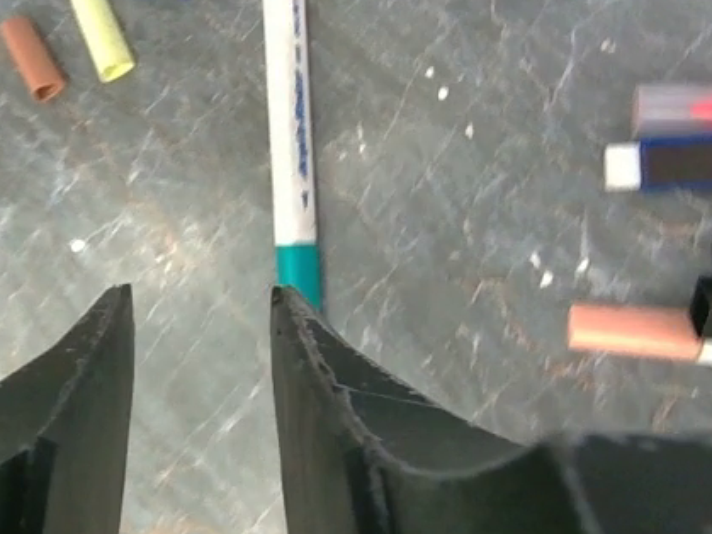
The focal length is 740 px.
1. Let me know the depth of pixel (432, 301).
around 0.227 m
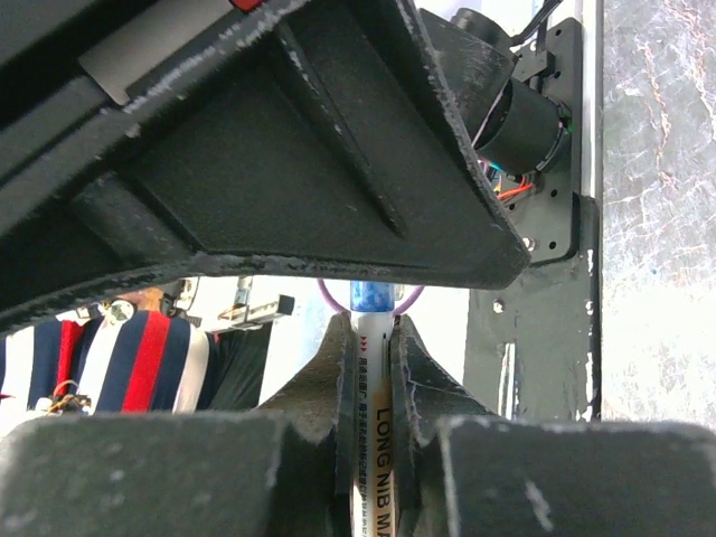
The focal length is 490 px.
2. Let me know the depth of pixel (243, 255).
around 0.091 m
